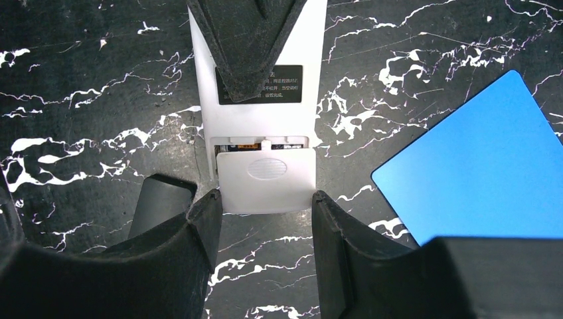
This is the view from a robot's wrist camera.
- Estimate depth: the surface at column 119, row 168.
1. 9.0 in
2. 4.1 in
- 1.
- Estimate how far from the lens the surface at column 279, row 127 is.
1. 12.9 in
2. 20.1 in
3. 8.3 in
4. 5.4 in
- 4.
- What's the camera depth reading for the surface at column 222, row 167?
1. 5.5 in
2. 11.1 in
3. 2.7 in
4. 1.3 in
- 1.
